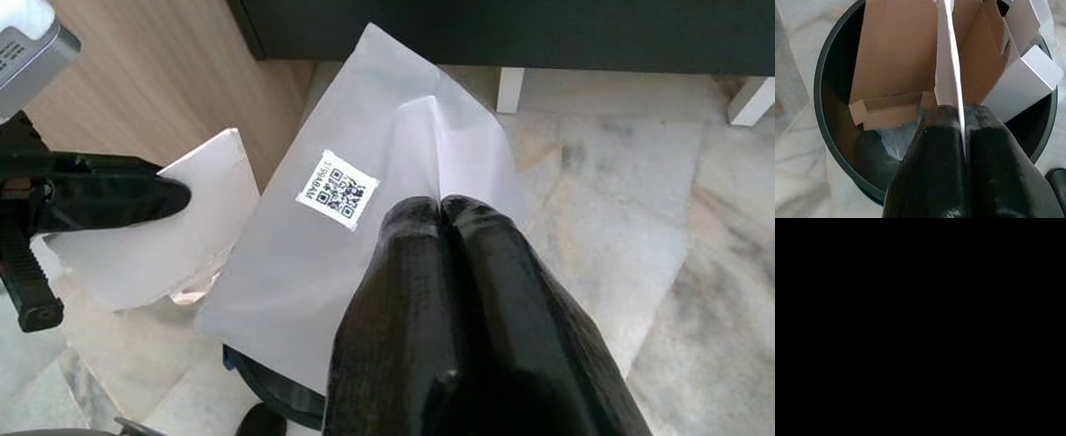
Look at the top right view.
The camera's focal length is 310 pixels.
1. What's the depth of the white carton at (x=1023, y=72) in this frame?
35.9 centimetres
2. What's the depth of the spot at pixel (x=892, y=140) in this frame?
58.6 centimetres
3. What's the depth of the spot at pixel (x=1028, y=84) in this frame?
36.7 centimetres
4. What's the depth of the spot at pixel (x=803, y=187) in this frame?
63.7 centimetres
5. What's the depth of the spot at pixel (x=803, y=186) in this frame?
63.7 centimetres
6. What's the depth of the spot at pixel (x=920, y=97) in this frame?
52.7 centimetres
